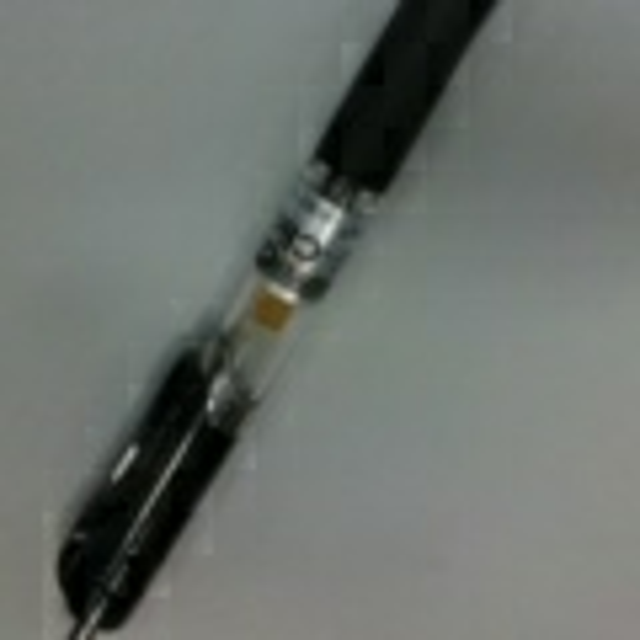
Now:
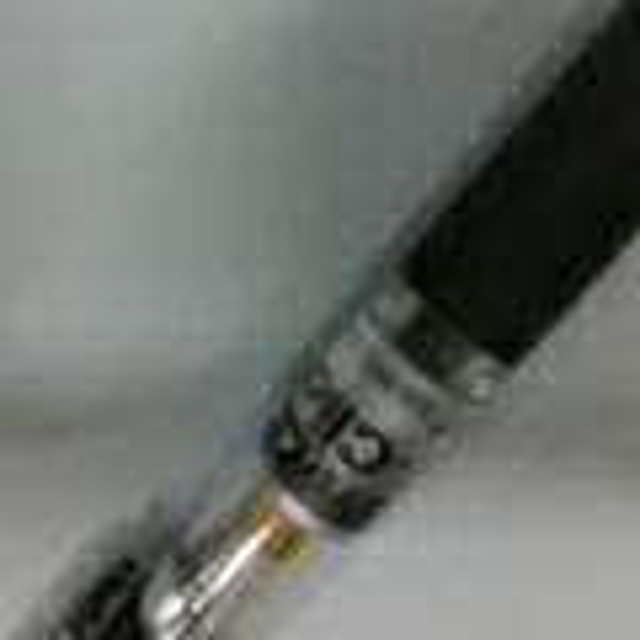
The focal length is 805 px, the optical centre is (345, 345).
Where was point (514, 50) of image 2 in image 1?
[361, 29]
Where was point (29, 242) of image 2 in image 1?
[115, 169]
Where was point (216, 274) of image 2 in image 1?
[218, 175]
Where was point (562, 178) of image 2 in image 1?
[385, 88]
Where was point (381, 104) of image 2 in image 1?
[295, 66]
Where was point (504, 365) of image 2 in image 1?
[376, 194]
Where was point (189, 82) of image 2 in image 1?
[192, 68]
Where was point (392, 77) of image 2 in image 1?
[298, 51]
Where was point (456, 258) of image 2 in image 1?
[340, 139]
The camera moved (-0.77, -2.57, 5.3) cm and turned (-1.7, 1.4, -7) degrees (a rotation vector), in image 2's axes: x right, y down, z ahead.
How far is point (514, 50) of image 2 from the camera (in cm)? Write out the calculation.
In image 1: (361, 29)
Lens distortion: small
Without the rotation = (361, 29) rotated by (1.7, -1.4, 7) degrees = (382, 5)
Parallax in x = 382 - 514 = -132 px
Pixels from centre = 382 - 345 = 37 px
Depth = (focal length * move right - pixels from centre * move ahead) / parallax = (805 * (-0.77) - 37 * 5.3) / (-132) = (-619.85 - 196.1) / (-132) = -815.95 / (-132) = 6.2 cm
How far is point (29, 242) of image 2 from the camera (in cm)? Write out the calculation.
In image 1: (115, 169)
Lens distortion: small
Without the rotation = (115, 169) rotated by (1.7, -1.4, 7) degrees = (117, 114)
Parallax in y = 114 - 242 = -128 px
Pixels from centre = 114 - 345 = -231 px
Depth = (focal length * move down - pixels from centre * move ahead) / parallax = (805 * (-2.57) - (-231) * 5.3) / (-128) = (-2068.85 - (-1224.3)) / (-128) = -844.55 / (-128) = 6.6 cm
